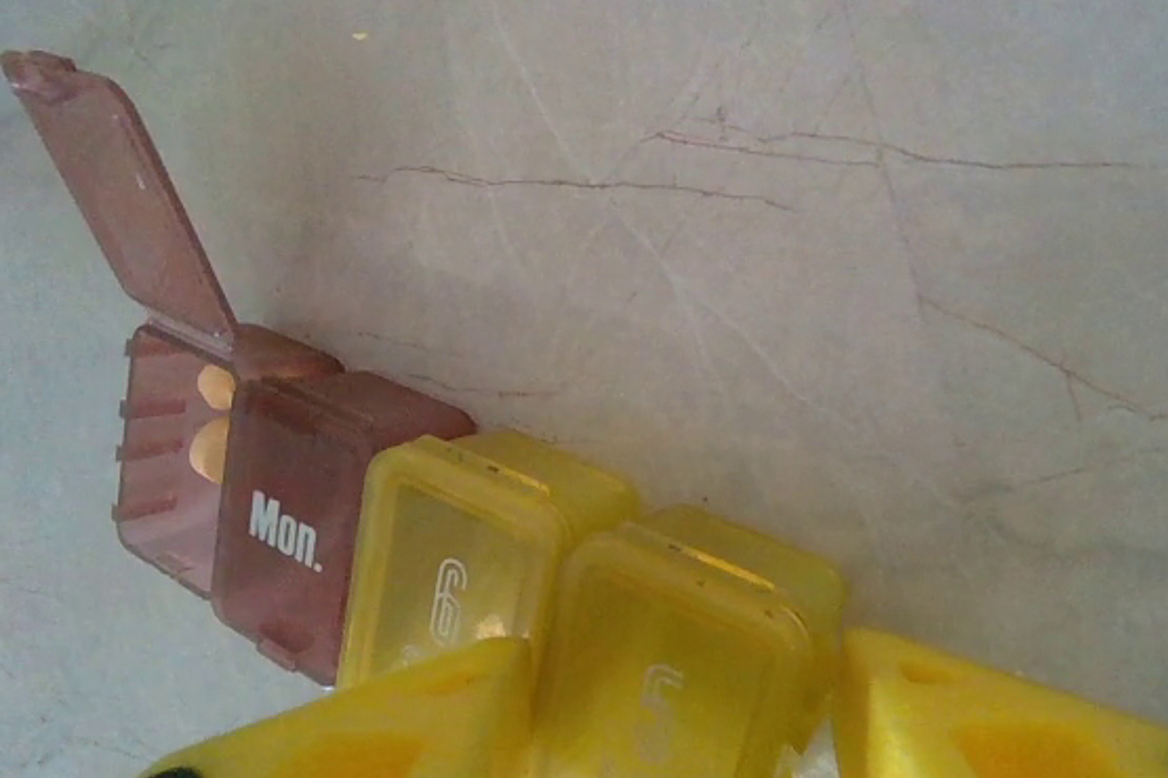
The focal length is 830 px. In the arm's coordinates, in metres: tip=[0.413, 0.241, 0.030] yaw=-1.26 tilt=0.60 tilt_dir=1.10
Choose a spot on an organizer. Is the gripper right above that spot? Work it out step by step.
Organizer: pixel (453, 551)
Where the gripper would land: (676, 680)
Offset right in the picture ≈ -0.025 m
Offset up in the picture ≈ 0.014 m
Picture right, in the arm's axes = (cos(yaw), sin(yaw)) = (cos(-1.26), sin(-1.26)) = (0.306, -0.952)
Picture up, in the arm's axes = (-sin(yaw), cos(yaw)) = (0.952, 0.306)
Move = offset right × picture right + offset up × picture up = -0.025 × (0.306, -0.952) + 0.014 × (0.952, 0.306) = (0.006, 0.028) m
Goal = tip + move = (0.413, 0.241) + (0.006, 0.028) = (0.419, 0.269) m
Distance to move = √(0.006² + 0.028²) = 0.029 m
Lined up (within 0.02 m)? 0.029 ≥ 0.02, so no
